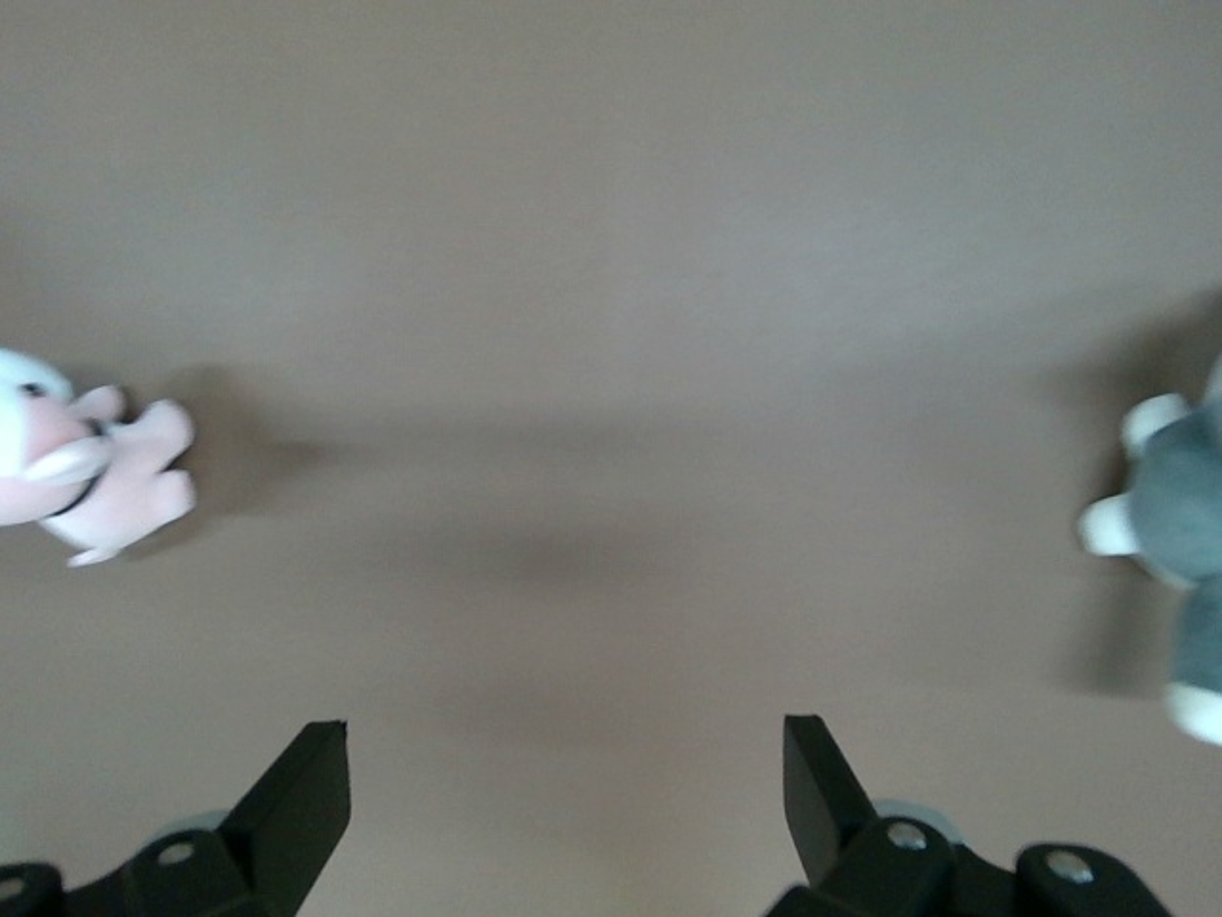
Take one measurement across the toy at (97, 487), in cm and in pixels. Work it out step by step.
True size ≈ 13.5 cm
Edges: (97, 390), (97, 562)
Apparent size = 562 - 390 = 172 px
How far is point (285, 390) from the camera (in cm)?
56.9
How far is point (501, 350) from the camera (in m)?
0.54
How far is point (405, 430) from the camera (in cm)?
56.3
